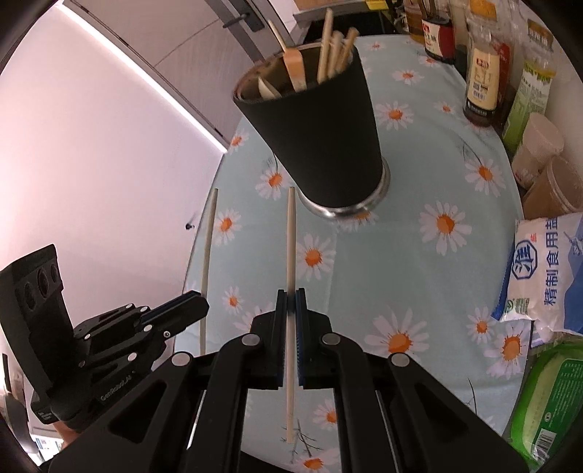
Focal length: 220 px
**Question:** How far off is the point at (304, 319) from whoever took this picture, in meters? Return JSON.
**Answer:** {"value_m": 0.093}

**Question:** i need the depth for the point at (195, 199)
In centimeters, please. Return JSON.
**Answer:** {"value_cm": 160.4}

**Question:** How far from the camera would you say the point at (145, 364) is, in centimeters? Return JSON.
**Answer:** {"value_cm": 9.6}

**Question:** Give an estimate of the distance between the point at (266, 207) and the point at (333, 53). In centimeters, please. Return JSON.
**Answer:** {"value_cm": 21.6}

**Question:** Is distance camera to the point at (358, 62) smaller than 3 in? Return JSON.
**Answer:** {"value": false}

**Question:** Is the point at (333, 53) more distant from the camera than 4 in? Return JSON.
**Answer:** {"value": true}

